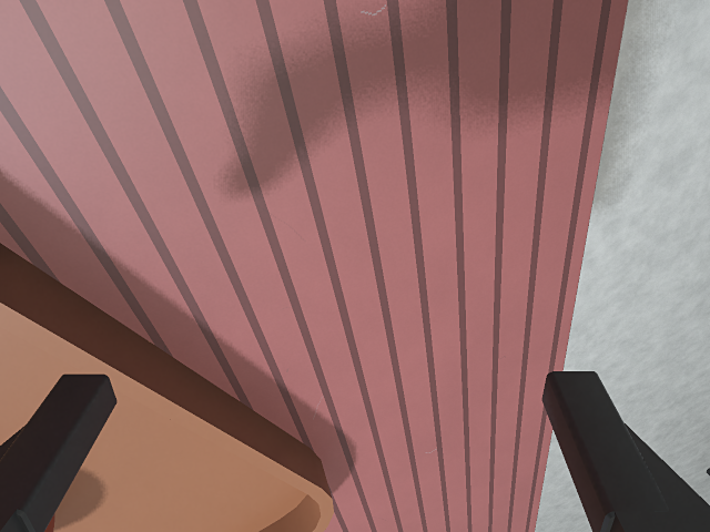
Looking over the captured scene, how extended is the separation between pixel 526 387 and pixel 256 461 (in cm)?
14.0

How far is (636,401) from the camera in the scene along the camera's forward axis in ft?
6.309

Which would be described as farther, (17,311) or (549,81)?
(549,81)

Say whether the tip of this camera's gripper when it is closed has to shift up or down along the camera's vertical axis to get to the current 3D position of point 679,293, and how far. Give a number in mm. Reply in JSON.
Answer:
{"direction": "down", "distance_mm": 54}

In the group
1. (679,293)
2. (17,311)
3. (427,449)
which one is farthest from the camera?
(679,293)

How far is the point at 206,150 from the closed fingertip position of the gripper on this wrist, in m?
0.070

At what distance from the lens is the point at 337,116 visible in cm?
14.4

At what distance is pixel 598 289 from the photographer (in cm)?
141.3

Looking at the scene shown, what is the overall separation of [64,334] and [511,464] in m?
0.266

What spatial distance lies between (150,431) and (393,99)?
0.146 m

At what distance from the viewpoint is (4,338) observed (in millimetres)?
153

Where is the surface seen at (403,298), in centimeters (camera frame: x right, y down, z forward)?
(1.8, 1.2, 19.8)

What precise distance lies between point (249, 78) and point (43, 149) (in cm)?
5.1

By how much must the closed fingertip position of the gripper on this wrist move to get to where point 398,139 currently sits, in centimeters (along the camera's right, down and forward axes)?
(1.9, -6.1, 4.5)

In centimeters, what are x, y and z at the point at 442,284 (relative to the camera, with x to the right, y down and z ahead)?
(3.2, 0.7, 19.9)

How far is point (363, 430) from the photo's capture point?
0.246 m

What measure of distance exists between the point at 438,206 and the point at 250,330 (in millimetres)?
77

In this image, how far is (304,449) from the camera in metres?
0.235

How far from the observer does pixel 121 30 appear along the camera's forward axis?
0.116 m

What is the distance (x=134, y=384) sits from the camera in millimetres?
156

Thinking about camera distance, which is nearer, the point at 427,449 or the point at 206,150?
the point at 206,150

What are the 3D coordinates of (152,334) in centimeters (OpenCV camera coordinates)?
(-6.5, 2.2, 17.2)

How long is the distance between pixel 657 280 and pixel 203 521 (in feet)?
4.994

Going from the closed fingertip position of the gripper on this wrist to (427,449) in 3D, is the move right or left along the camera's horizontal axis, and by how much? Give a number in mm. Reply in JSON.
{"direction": "right", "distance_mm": 43}

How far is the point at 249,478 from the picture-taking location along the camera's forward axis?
0.236 m

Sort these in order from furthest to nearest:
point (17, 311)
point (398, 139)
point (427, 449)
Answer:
point (427, 449) > point (398, 139) > point (17, 311)
